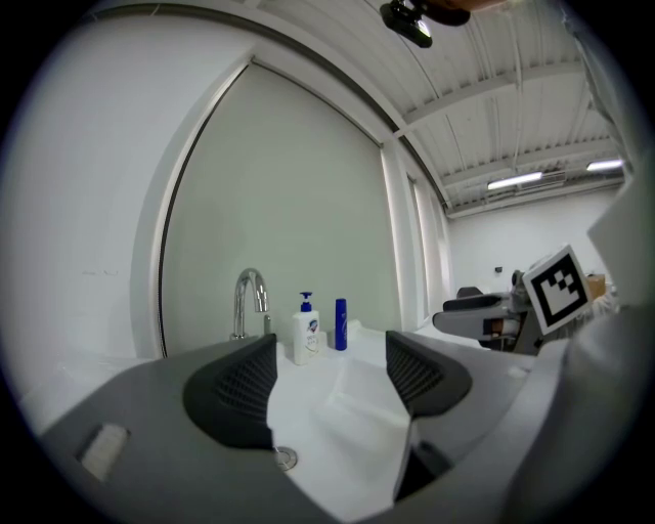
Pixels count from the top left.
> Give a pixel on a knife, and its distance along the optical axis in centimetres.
I don't see any knife in this image.
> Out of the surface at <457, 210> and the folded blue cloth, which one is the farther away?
This photo doesn't show any folded blue cloth.
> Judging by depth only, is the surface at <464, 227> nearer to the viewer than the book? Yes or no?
I can't tell, because I don't see any book.
